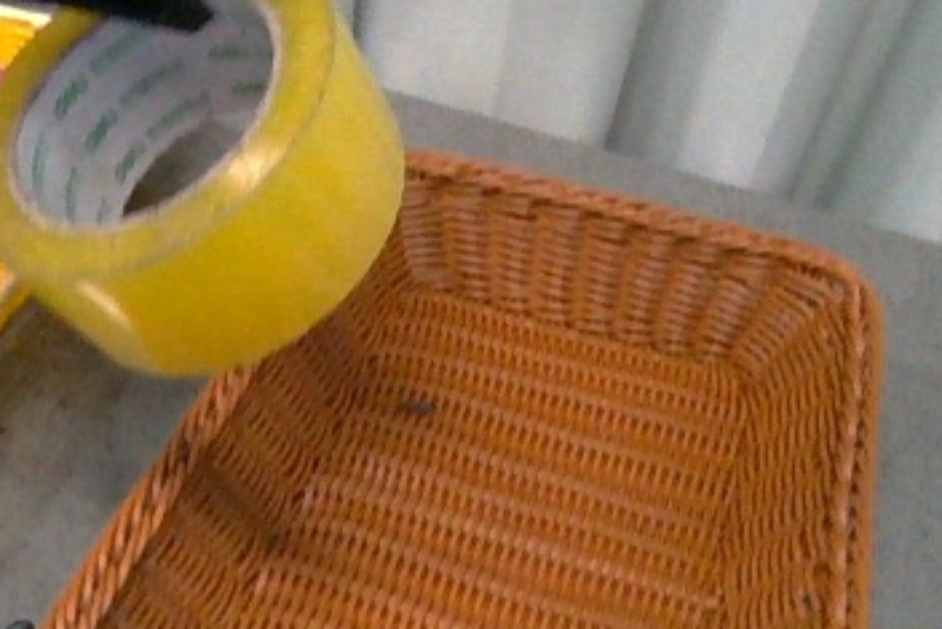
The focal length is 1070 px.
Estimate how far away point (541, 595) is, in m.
0.41
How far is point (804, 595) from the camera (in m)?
0.37
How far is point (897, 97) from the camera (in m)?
0.61
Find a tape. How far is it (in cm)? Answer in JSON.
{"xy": [191, 191], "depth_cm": 24.9}
